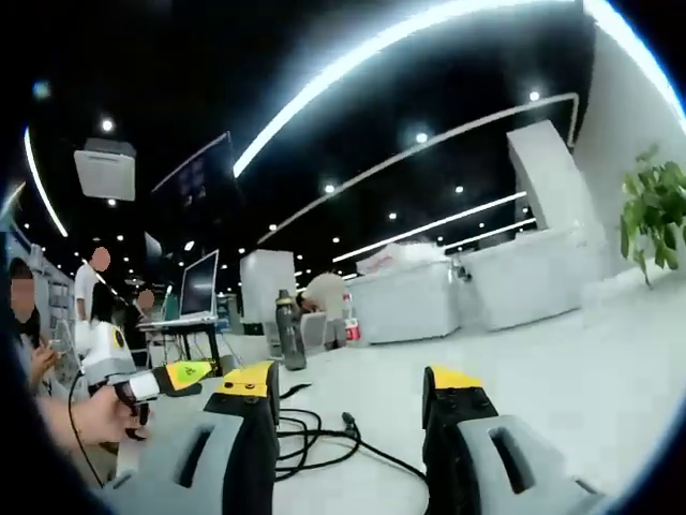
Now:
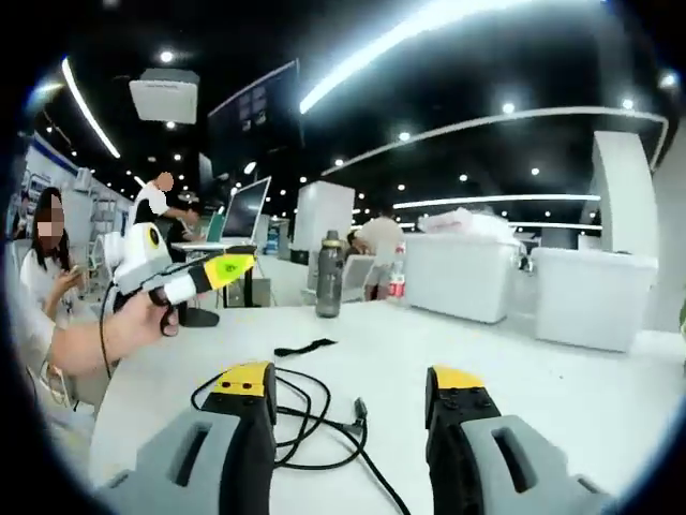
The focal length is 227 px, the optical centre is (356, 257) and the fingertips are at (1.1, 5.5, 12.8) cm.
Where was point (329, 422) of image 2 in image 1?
[325, 431]
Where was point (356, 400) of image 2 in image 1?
[342, 414]
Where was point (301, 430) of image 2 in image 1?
[305, 442]
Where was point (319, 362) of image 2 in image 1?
[302, 400]
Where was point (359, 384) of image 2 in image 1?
[343, 407]
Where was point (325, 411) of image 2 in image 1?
[319, 428]
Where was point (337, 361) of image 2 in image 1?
[317, 396]
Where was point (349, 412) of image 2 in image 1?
[340, 423]
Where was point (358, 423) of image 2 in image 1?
[350, 427]
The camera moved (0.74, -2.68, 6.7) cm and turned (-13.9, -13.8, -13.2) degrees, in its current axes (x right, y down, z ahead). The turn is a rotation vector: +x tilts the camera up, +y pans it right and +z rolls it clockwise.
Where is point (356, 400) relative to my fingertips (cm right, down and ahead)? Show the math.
Match in image 1: (342, 414)
Lens distortion: too large to triangulate
Estimated depth ≈ 22.6 cm
Right of the camera ≈ 0.0 cm
Down from the camera ≈ 16.6 cm
From the fingertips = (right, down, depth) - fingertips = (0.0, 16.6, 22.6) - (1.1, 5.5, 12.8) = (-1.1, 11.1, 9.8) cm
Between the fingers? no
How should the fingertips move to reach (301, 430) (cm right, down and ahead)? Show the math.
Match in image 1: (305, 442)
Lens distortion: large, but it mostly cancels out here
Without the rotation = (305, 442) rotated by (13.9, 13.8, 13.2) degrees = (335, 352)
Parallax in y = 352 - 430 = -78 px
Pixels from centre = 352 - 257 = 95 px
Depth = (focal length × move down - pixels from centre × move ahead) / parallax = (227 × (-2.68) - 95 × 6.7) / (-78) = (-608.36 - 636.5) / (-78) = -1244.86 / (-78) = 16.0 cm
Right of the camera ≈ -5.0 cm
Down from the camera ≈ 16.0 cm
From the fingertips = (right, down, depth) - fingertips = (-5.0, 16.0, 16.0) - (1.1, 5.5, 12.8) = (-6.1, 10.5, 3.2) cm
Between the fingers? no
